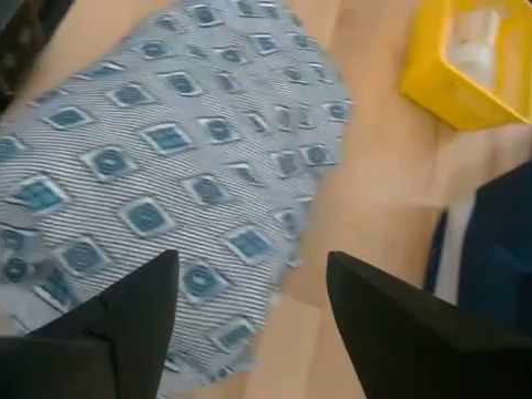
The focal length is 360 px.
<question>up or down in the picture so the gripper points at the patterned cloth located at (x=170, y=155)</question>
<answer>Up</answer>
<question>Along the approach direction, how far is the patterned cloth past the fingertips? [cm] Round it.</question>
<answer>8 cm</answer>
<question>Determine the left-right offset of the patterned cloth from the fingertips. [cm] Round it.</question>
<answer>4 cm left</answer>
